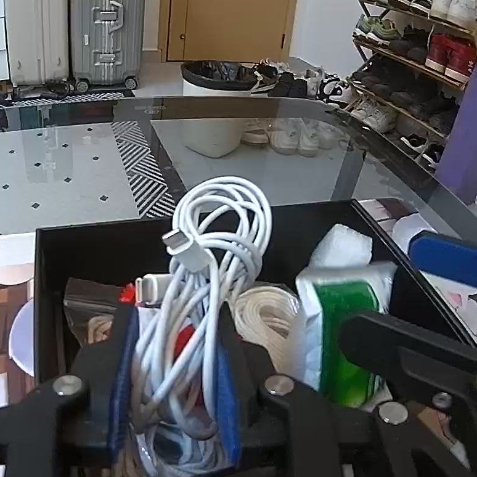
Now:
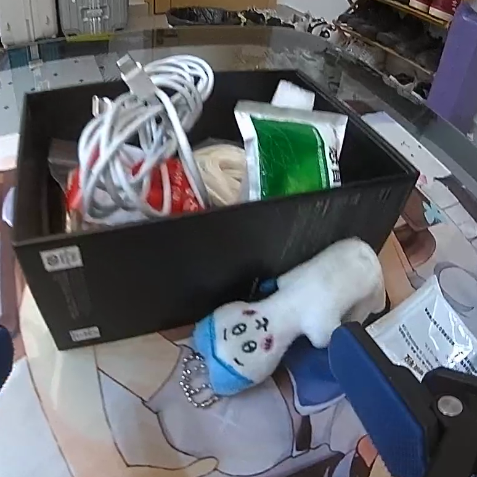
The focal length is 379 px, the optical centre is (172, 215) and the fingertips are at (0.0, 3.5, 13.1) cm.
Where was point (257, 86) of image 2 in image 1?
[309, 220]
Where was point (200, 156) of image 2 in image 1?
[240, 301]
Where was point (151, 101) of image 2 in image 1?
[204, 275]
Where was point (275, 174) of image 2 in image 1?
[332, 352]
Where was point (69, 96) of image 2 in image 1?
[90, 232]
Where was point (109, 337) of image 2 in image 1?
out of view
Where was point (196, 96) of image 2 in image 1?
[254, 255]
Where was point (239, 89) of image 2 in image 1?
[290, 225]
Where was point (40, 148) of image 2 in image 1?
[57, 286]
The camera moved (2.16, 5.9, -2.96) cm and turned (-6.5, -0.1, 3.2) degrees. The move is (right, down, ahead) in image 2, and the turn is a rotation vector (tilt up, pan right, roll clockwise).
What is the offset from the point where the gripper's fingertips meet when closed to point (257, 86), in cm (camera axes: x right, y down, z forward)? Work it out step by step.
Match in image 1: (309, 220)
Lens distortion: too large to triangulate
Depth by eye ≈ 23.2 cm
Right of the camera ≈ 5.5 cm
Down from the camera ≈ -8.4 cm
Offset = (right, down, depth) - fingertips = (5.5, -8.4, 23.2) - (0.0, 3.5, 13.1) = (5.5, -11.9, 10.1) cm
Is that point where the fingertips would close? no
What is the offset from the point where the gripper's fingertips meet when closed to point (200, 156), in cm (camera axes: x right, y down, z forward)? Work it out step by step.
Match in image 1: (240, 301)
Lens distortion: small
Corrected for the turn = (240, 301) rotated by (6.5, 0.1, -3.2) degrees = (243, 253)
Disparity in y = 253 - 156 = 97 px
Pixels from centre = 253 - 215 = 38 px
Depth = (focal length * move down - pixels from centre * move ahead) / disparity = (379 * 5.9 - 38 * (-2.96)) / 97 = (2236.1 - (-112.48)) / 97 = 2348.58 / 97 = 24.2 cm
Right of the camera = (x - centre x) * depth / focal length = (200 - 172) * 24.2 / 379 = 1.8 cm
Down from the camera = (y - centre y) * depth / focal length = (156 - 215) * 24.2 / 379 = -3.8 cm
Offset = (right, down, depth) - fingertips = (1.8, -3.8, 24.2) - (0.0, 3.5, 13.1) = (1.8, -7.3, 11.1) cm
Is that point where the fingertips would close? no
